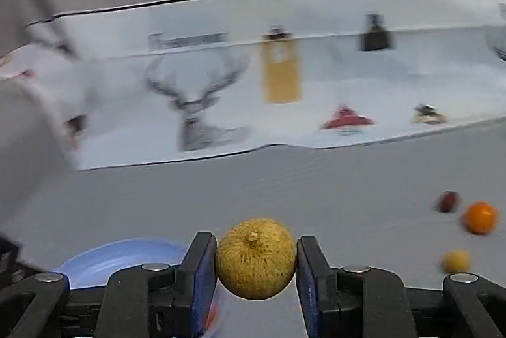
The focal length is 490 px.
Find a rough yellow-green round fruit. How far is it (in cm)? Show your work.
Location: (256, 260)
Edges: (256, 218), (256, 300)
Size in pixels = 300 - 218 = 82 px
Real size ≈ 2.2 cm
Distance = focal length × real size / size in pixels = 490 × 2.2 / 82 = 13.1 cm
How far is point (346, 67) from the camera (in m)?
0.824
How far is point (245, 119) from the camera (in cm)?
82.5
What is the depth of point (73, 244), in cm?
58.0
